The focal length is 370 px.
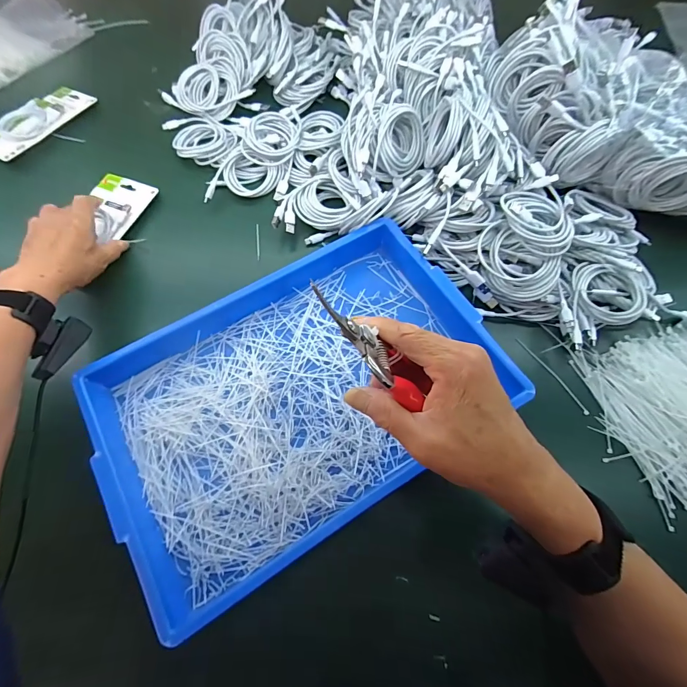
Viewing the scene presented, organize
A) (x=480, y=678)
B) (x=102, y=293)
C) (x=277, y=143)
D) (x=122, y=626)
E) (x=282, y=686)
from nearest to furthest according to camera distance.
(x=480, y=678) → (x=282, y=686) → (x=122, y=626) → (x=102, y=293) → (x=277, y=143)

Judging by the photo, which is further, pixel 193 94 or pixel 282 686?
pixel 193 94

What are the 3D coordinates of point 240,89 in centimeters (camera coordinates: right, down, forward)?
(-16.7, -41.0, 59.3)

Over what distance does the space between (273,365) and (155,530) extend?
0.681 feet

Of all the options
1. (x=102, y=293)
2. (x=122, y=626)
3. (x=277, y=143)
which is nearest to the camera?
(x=122, y=626)

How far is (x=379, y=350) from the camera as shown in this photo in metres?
0.256

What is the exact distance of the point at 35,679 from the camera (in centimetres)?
36.5

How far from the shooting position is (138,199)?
53.4 centimetres

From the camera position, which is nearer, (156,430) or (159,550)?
(159,550)

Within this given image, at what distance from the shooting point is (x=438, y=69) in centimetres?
50.2

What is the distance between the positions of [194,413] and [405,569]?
289 mm

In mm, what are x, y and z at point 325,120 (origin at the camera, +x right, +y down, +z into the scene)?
(-28, -359, 591)

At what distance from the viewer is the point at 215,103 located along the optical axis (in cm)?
58.9

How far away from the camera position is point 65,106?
1.977ft

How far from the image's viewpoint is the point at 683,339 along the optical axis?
1.449 feet

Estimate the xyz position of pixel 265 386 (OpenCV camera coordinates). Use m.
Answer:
(-0.091, 0.051, 0.431)

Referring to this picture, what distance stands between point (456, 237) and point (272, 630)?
1.680 ft

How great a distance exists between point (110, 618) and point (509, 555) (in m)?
0.462

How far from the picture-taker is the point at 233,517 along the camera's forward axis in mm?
378

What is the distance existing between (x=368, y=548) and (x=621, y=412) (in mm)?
328

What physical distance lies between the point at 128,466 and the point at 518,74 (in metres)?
0.647

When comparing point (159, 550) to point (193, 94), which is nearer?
point (159, 550)

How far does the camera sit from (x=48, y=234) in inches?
16.81
